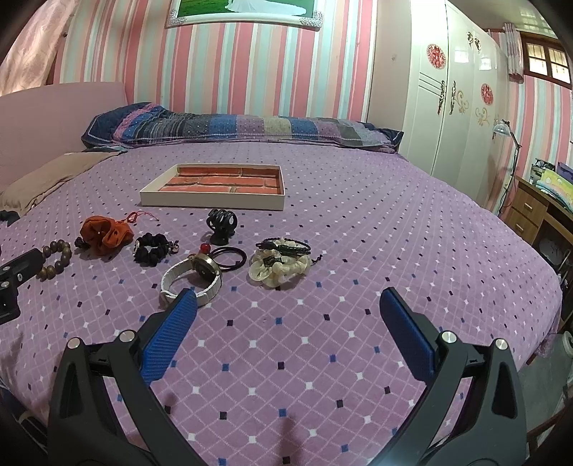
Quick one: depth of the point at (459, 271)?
roughly 313 millimeters

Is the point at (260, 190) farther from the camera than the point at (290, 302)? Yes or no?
yes

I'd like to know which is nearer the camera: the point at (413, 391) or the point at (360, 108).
the point at (413, 391)

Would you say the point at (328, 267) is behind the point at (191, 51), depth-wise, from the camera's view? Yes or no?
no

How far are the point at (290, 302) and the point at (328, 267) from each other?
roughly 90 millimeters

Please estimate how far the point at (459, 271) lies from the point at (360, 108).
roughly 1958 millimeters

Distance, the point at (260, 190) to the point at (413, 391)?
roughly 526 millimeters

